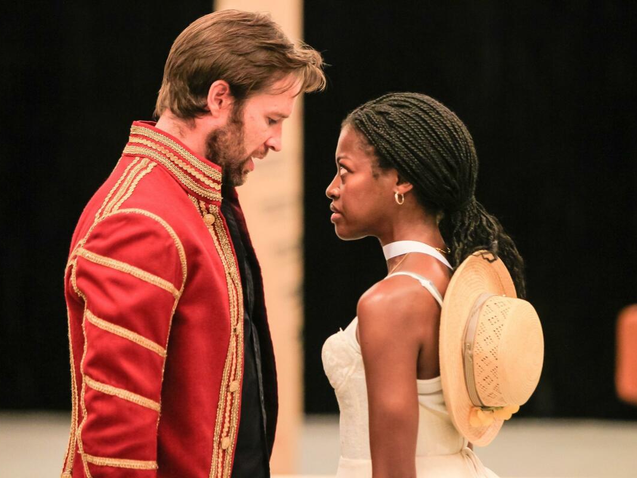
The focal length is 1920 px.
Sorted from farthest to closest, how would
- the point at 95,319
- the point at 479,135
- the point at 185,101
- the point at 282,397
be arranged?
the point at 479,135
the point at 282,397
the point at 185,101
the point at 95,319

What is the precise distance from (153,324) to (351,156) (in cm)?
101

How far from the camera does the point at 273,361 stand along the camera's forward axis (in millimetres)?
4571

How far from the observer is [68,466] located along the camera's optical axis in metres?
3.80

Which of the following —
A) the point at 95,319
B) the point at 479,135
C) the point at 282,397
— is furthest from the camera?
the point at 479,135

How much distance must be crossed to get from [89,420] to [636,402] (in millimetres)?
7309

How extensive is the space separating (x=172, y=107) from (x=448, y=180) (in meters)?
0.65

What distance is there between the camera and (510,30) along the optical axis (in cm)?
1214

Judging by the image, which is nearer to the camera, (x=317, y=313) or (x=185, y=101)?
(x=185, y=101)

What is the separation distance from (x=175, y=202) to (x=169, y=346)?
0.97 feet

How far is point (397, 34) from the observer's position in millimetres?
12122

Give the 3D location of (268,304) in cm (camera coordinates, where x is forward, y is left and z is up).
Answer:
(875, 23, -30)

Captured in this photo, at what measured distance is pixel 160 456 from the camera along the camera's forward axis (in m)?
3.91

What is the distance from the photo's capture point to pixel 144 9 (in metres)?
12.4

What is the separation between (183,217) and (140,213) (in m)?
0.21

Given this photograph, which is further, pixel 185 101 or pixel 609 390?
pixel 609 390

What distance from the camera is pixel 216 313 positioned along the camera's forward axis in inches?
154

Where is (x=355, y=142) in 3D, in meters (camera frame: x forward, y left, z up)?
(4.46, -0.09, 0.22)

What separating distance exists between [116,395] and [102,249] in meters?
0.29

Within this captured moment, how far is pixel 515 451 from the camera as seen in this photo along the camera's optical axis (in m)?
10.9

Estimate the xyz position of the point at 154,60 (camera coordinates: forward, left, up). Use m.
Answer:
(12.39, 1.06, 1.15)

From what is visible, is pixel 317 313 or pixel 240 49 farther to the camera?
pixel 317 313

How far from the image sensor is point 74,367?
3872 millimetres
